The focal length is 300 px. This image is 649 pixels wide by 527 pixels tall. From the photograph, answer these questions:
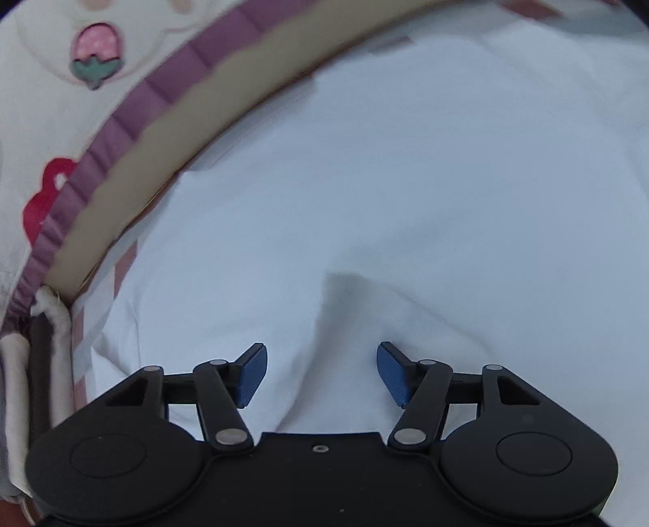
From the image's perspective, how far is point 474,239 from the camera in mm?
163

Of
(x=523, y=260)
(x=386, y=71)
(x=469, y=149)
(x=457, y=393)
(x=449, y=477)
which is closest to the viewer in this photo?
(x=449, y=477)

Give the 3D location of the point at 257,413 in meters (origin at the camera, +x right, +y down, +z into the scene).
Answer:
(-0.045, 0.091, 0.194)

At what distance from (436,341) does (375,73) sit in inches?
10.34

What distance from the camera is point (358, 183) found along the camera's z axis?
0.699 ft

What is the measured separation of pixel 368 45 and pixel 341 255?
27.1 cm

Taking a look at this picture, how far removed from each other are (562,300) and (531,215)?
5.7cm

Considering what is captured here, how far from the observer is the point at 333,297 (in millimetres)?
192

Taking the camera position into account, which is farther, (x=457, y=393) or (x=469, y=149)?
(x=469, y=149)

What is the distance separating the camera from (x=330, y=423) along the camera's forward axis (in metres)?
0.170

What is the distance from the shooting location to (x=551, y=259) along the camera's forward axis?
0.445 feet

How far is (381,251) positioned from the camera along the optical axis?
0.187 m

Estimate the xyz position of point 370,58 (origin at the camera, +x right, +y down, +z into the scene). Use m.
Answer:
(0.053, -0.246, 0.265)

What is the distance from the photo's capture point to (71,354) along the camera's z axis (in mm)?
404

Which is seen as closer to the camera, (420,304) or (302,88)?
(420,304)

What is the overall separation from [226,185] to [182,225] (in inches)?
2.79

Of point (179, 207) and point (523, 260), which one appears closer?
point (523, 260)

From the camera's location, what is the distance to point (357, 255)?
0.193 meters

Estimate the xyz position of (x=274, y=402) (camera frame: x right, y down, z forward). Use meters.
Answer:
(-0.032, 0.081, 0.191)

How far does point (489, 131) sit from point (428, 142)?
4.9 cm

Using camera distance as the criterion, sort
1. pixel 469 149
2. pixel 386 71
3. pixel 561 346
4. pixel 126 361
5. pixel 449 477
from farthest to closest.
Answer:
pixel 126 361
pixel 386 71
pixel 469 149
pixel 561 346
pixel 449 477

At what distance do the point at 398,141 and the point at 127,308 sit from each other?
355mm

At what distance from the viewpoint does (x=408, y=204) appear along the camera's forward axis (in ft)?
0.621
